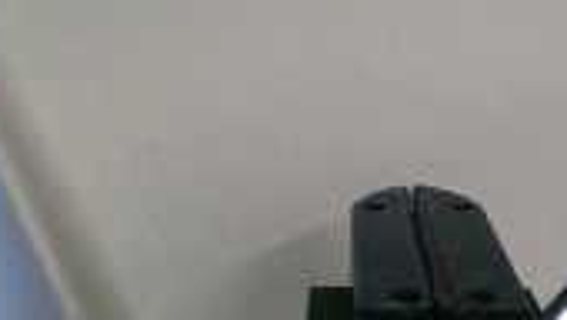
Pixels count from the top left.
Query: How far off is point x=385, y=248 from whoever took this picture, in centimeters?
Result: 8.8
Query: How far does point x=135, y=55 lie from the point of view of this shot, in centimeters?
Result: 13.9
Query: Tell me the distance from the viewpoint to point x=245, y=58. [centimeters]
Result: 14.1
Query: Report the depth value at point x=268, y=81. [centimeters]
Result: 13.8
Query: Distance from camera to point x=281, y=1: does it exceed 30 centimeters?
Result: no
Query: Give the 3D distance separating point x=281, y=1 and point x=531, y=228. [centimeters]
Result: 6.7
